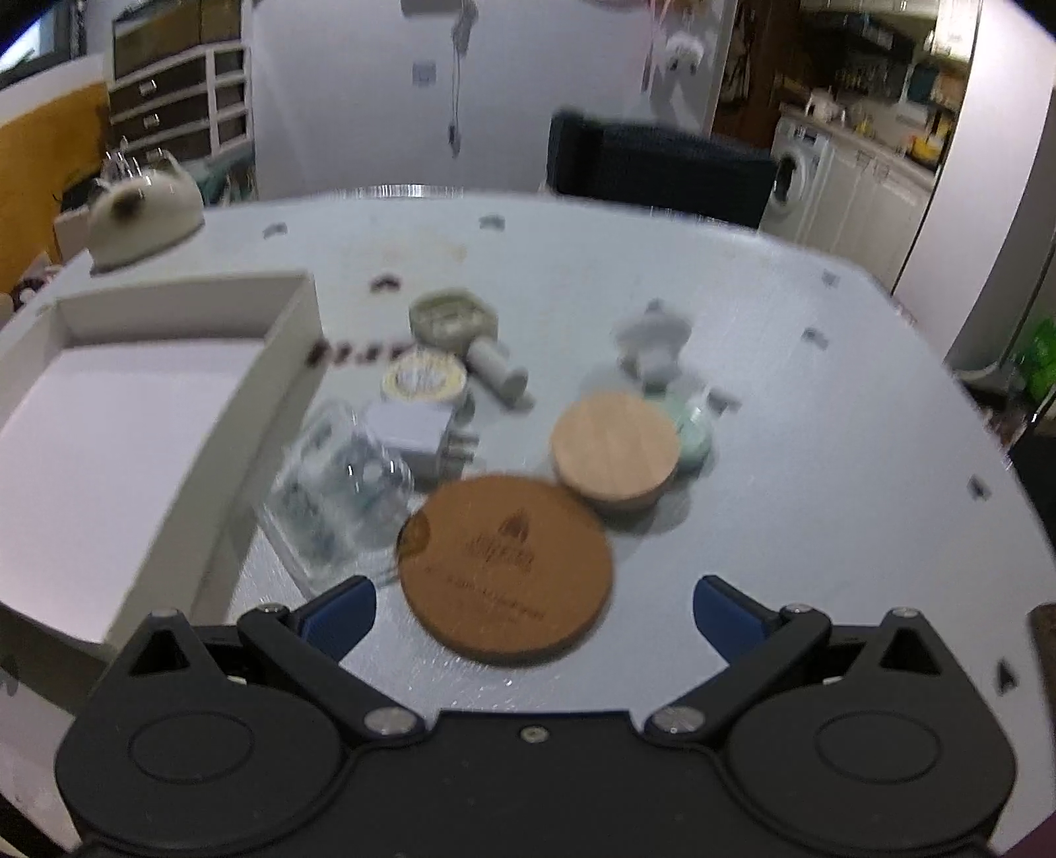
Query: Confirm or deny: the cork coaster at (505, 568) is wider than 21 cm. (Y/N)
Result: N.
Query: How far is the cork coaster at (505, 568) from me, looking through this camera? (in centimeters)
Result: The camera is 21.4 cm from the cork coaster at (505, 568).
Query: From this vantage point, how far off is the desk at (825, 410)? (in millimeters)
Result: 329 mm or so.
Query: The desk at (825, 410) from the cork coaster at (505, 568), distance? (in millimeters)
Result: roughly 274 mm
